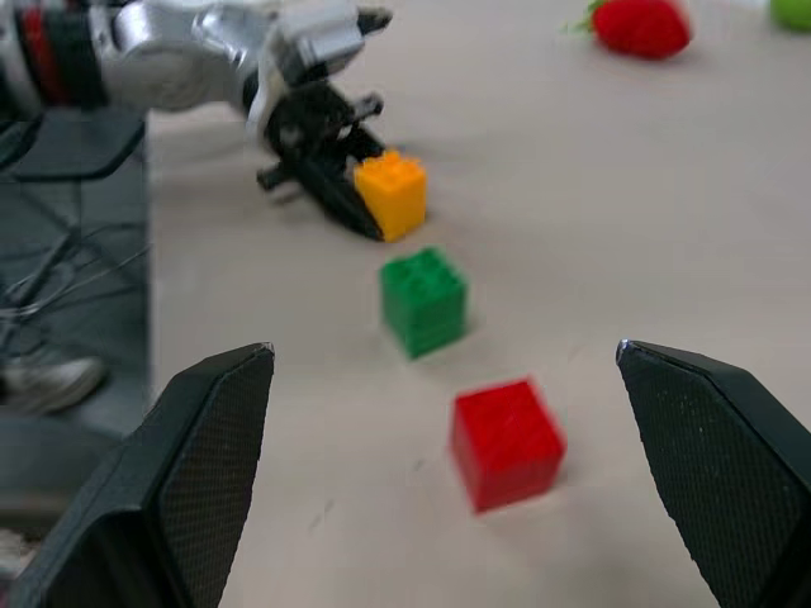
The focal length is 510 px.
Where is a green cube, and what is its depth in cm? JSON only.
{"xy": [423, 298], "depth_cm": 21.6}
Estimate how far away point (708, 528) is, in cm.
7.3
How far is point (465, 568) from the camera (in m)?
0.170
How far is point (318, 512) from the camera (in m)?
0.184
